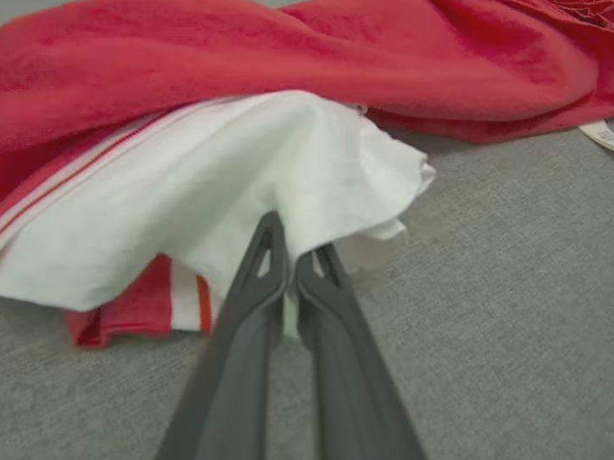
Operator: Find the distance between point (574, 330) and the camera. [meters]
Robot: ~0.17 meters.
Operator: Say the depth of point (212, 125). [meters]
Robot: ~0.12 meters.
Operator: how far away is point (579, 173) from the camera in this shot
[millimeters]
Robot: ~237 millimeters.
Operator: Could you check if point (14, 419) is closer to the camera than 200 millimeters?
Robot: Yes.
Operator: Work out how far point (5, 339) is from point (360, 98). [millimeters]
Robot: ~154 millimeters.
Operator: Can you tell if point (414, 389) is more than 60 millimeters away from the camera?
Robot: Yes.
